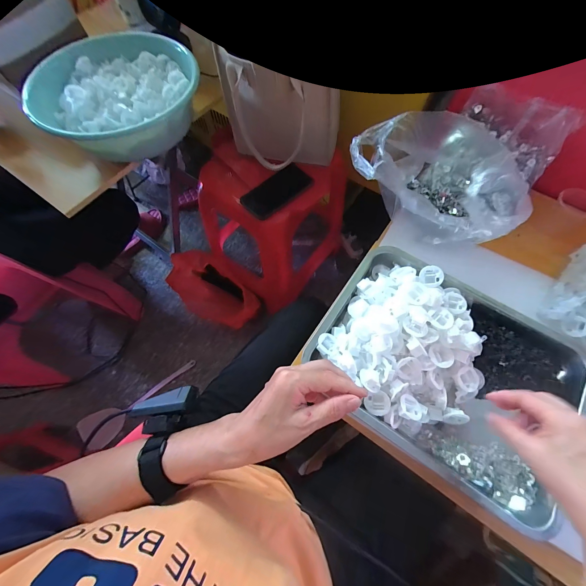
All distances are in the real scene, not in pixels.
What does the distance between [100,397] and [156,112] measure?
3.617 feet

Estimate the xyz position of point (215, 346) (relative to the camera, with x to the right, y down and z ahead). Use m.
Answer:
(-0.325, 0.223, 1.090)

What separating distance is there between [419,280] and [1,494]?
531 mm

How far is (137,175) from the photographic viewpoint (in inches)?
61.89

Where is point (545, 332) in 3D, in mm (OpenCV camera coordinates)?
(394, 61, 404)

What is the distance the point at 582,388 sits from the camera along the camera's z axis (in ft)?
1.215

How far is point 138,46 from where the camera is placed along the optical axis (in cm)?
61.1

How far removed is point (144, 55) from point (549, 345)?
100.7 centimetres

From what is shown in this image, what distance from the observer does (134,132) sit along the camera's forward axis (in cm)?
52.2

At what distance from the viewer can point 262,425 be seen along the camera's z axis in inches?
9.76

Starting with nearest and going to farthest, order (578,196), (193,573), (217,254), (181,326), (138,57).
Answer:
(193,573) → (578,196) → (138,57) → (217,254) → (181,326)

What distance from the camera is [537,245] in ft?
1.696

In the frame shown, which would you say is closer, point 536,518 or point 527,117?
point 536,518

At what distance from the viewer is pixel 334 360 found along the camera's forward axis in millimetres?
375

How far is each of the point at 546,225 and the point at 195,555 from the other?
721 mm

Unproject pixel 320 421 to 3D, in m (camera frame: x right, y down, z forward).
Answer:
(0.026, 0.124, 0.250)

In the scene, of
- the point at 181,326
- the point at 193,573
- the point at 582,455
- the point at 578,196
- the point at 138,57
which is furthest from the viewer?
the point at 181,326

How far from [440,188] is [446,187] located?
11 mm

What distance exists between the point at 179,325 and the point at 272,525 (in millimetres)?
1032

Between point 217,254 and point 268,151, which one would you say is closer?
point 268,151

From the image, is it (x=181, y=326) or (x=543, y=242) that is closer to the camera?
(x=543, y=242)

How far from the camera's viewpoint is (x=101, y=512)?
0.245 metres

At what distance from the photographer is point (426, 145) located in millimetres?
449
